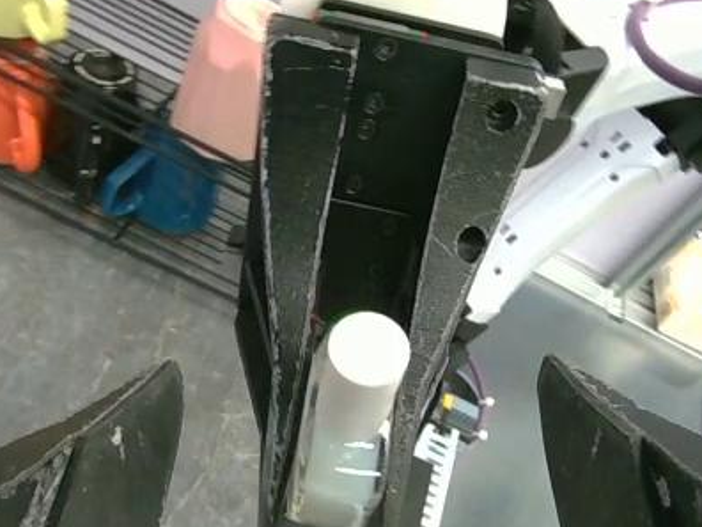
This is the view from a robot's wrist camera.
what is distance of the surface at (133, 254) to the camera
(A) 0.120 m (B) 0.370 m (C) 0.210 m (D) 0.649 m
Answer: D
From the camera, how far is the surface at (518, 66)?
(A) 0.821 m (B) 0.173 m (C) 0.376 m (D) 1.792 m
Answer: B
How far off is the surface at (610, 487) from the surface at (176, 341)?
(A) 0.301 m (B) 0.546 m
Answer: B
Please report the distance between the lens and the surface at (610, 487).
(A) 0.177 m (B) 0.102 m (C) 0.058 m (D) 0.033 m
Answer: B
Can you estimate how far the surface at (518, 66) is from the surface at (105, 155)?
(A) 0.518 m (B) 0.263 m
Answer: A
what is distance of the surface at (577, 18) to the camera
(A) 0.718 m (B) 0.165 m (C) 1.496 m (D) 0.345 m
Answer: D
